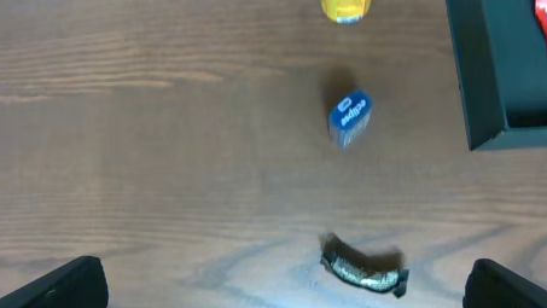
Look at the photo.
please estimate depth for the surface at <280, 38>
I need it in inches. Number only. 17.6
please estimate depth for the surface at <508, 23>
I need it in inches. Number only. 16.0
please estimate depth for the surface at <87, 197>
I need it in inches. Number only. 17.6
